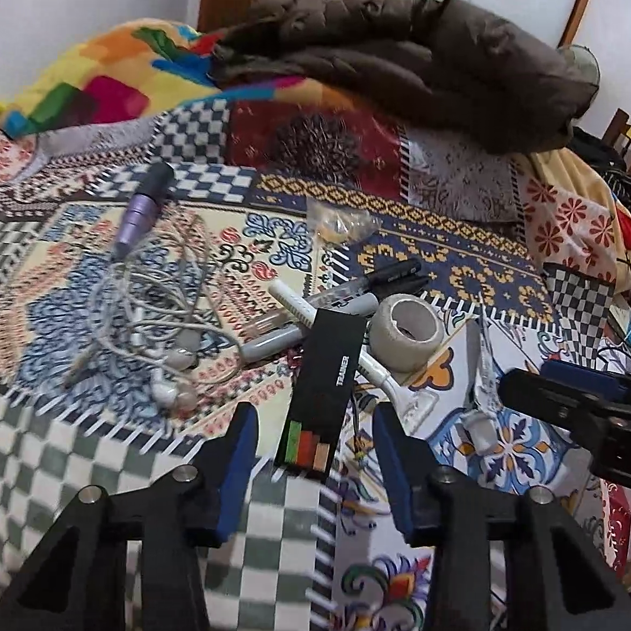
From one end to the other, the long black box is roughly 8 cm.
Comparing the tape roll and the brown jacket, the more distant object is the brown jacket.
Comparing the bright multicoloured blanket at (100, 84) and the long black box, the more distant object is the bright multicoloured blanket.
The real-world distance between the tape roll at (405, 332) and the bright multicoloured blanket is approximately 58 cm.
